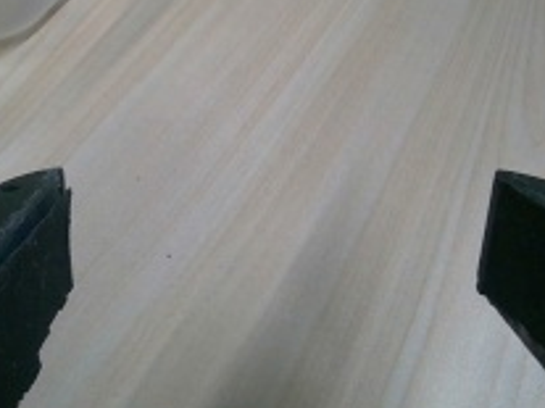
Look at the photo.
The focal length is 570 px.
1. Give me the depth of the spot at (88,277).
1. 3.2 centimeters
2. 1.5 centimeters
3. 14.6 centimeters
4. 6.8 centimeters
3.
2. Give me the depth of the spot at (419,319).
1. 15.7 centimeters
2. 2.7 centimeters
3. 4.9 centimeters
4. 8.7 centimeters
1.
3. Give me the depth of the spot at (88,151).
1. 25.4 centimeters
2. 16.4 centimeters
2.
